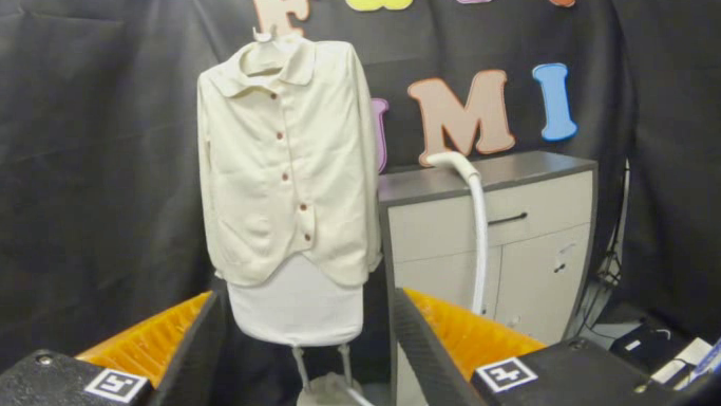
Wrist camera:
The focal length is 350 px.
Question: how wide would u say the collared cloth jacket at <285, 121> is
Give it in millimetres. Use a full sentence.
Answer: The width across the collared cloth jacket at <285, 121> works out to 422 millimetres.

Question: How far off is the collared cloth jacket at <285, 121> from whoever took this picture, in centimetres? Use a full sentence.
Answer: Along the camera's viewing axis, the collared cloth jacket at <285, 121> is 76.3 centimetres out.

